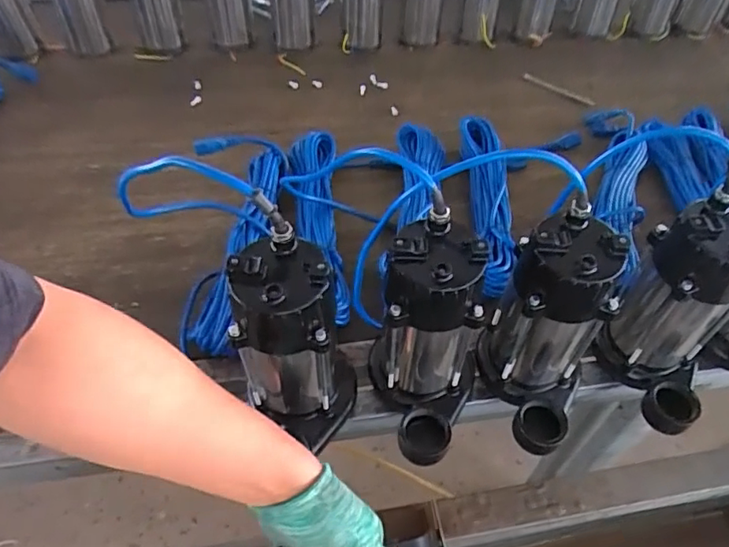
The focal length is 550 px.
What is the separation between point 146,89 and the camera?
1075 mm

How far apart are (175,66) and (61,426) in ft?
3.154

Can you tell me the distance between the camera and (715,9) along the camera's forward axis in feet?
4.130

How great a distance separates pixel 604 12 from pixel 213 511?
1.471 meters

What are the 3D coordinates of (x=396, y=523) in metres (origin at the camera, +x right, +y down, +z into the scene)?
(0.034, 0.257, 0.565)

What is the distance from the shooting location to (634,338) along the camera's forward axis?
647 mm

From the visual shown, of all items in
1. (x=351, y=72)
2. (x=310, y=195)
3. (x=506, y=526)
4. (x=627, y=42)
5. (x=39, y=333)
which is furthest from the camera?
(x=627, y=42)

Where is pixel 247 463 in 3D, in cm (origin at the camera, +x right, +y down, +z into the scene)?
(-8.6, 14.0, 41.2)

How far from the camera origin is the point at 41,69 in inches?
44.03

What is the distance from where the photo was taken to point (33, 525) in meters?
1.301

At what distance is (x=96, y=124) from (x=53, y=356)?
0.783m

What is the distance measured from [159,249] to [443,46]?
2.465 feet

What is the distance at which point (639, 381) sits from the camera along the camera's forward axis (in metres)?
0.657

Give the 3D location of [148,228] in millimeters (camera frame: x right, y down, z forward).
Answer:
(-317, -67, 830)

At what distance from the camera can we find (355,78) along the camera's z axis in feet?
3.554

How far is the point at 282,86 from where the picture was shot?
3.667 feet

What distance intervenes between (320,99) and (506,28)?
49.6 centimetres

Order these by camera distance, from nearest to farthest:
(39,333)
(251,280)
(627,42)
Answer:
(39,333) < (251,280) < (627,42)

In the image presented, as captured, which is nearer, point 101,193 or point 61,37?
point 101,193

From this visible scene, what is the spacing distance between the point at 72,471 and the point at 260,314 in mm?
354

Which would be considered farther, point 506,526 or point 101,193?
point 101,193

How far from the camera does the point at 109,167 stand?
0.947m

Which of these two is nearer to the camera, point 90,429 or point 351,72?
point 90,429
